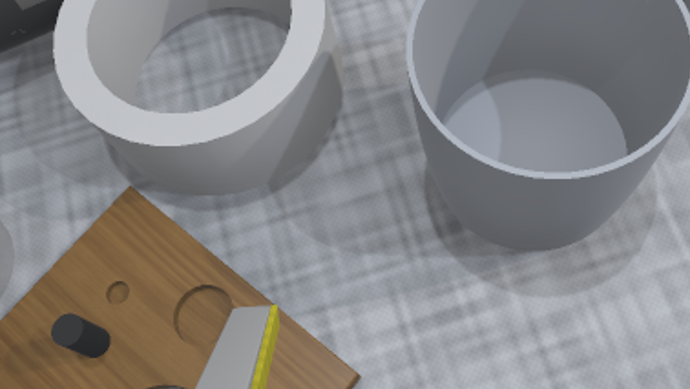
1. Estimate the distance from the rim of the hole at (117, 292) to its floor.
~3 millimeters
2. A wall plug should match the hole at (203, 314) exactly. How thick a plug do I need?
~22 millimeters
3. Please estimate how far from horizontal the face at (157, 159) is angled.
~90 deg
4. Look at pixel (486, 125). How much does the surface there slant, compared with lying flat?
~0 deg
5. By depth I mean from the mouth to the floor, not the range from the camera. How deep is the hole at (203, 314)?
~5 millimeters
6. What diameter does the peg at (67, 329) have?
~11 millimeters
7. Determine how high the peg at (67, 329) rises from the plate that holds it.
~23 millimeters
